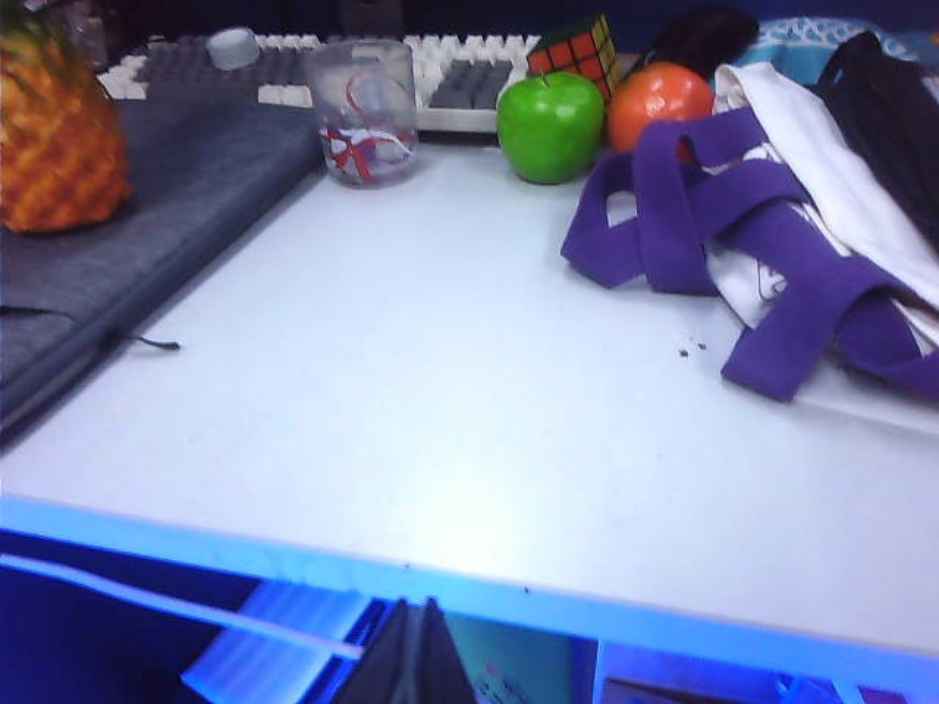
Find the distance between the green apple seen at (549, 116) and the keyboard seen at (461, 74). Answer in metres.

about 0.152 m

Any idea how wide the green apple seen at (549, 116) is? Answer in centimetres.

about 7.6 cm

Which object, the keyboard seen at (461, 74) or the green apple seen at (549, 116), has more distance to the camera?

the keyboard

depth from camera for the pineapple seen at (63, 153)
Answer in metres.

about 0.406 m

